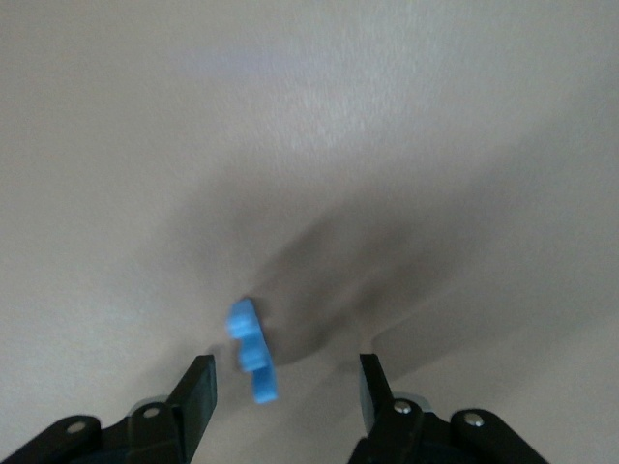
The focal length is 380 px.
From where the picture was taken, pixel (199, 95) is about 5.5 inches away.
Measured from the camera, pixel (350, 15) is 5.1 inches away.
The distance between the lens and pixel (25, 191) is 6.0 inches.
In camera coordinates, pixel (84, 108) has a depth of 5.7 inches.
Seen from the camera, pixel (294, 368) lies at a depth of 6.2 inches.
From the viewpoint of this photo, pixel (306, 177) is 5.6 inches away.
